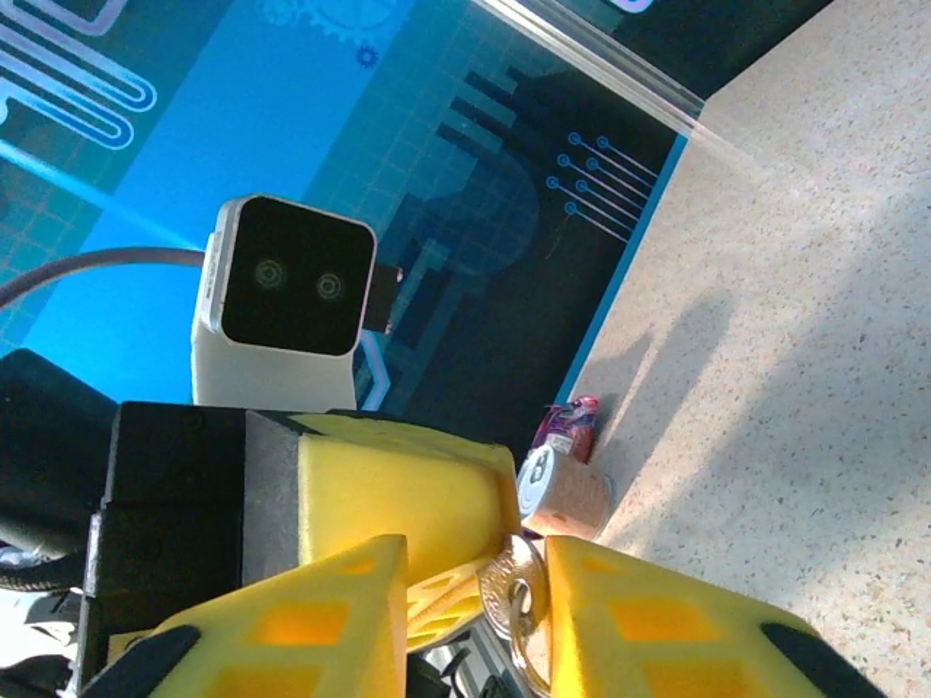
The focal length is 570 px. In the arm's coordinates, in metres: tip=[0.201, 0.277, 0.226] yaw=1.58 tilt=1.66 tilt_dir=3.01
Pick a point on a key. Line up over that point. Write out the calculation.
Key: pixel (509, 599)
Going straight down, the gripper lands at: (476, 566)
Offset right in the picture ≈ 0.000 m
Offset up in the picture ≈ -0.004 m
Picture right, in the arm's axes = (cos(yaw), sin(yaw)) = (cos(1.58), sin(1.58)) = (-0.009, 1.000)
Picture up, in the arm's axes = (-sin(yaw), cos(yaw)) = (-1.000, -0.009)
Move = offset right * picture right + offset up * picture up = 0.000 * (-0.009, 1.000) + (-0.004) * (-1.000, -0.009) = (0.004, 0.000) m
Target = tip + move = (0.201, 0.277) + (0.004, 0.000) = (0.205, 0.277) m
Length of the move = sqrt(0.004^2 + 0.000^2) = 0.004 m
Lined up already (within 0.02 m)? 0.004 < 0.02, so yes
